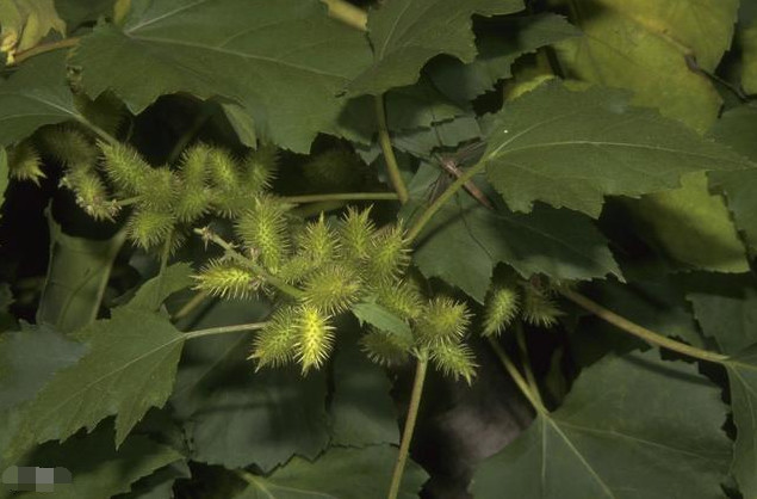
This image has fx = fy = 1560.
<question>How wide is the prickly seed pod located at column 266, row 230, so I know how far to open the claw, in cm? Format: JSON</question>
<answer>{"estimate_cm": 1.5}</answer>
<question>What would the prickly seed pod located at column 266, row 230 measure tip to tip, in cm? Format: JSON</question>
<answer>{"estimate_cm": 2.3}</answer>
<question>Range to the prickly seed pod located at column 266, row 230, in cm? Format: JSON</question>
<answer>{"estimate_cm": 46.7}</answer>
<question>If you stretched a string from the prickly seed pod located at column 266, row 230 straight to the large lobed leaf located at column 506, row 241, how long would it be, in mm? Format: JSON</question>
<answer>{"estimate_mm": 89}</answer>
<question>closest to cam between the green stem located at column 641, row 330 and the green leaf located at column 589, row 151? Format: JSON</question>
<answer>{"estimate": "green leaf"}</answer>
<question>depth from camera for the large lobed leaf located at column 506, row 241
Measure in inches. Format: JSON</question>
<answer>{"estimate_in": 20.2}</answer>
